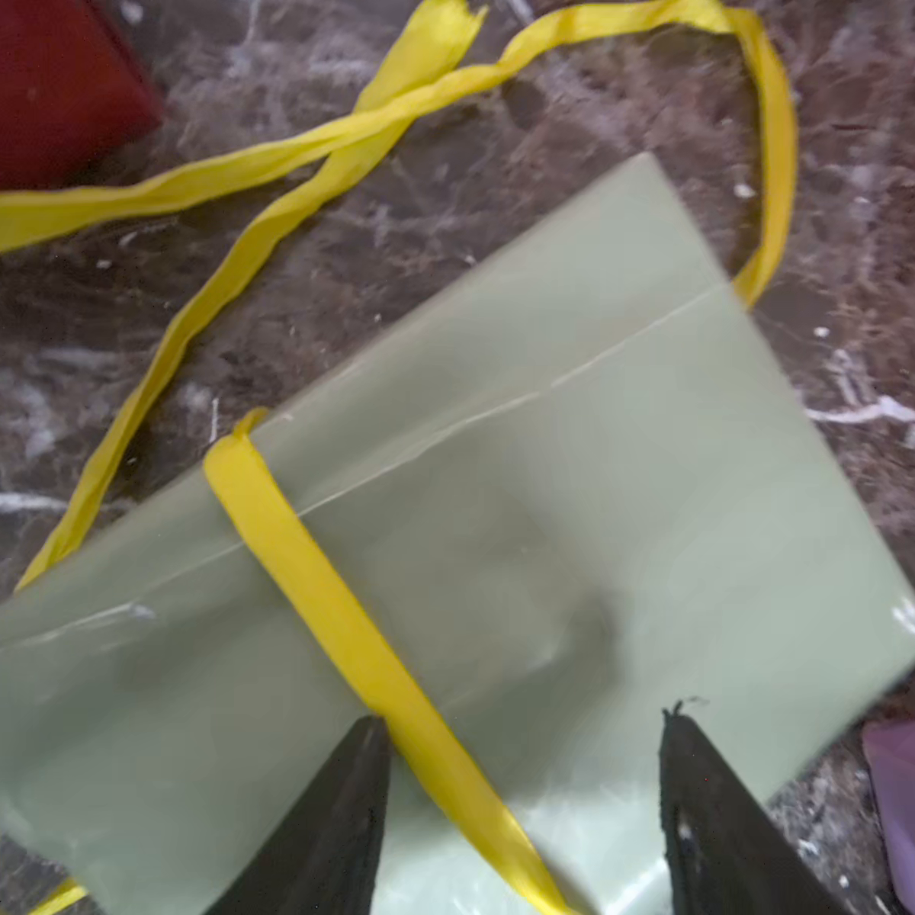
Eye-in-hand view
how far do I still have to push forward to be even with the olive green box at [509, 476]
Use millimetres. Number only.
30
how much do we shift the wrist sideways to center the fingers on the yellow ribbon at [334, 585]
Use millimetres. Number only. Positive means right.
-34
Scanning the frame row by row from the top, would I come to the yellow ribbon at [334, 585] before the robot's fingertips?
yes
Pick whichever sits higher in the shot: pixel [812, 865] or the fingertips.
the fingertips
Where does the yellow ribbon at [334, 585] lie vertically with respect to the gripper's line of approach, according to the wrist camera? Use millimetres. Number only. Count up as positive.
26
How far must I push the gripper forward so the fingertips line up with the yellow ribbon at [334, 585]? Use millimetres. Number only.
12
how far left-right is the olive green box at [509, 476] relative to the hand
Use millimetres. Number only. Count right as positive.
-2
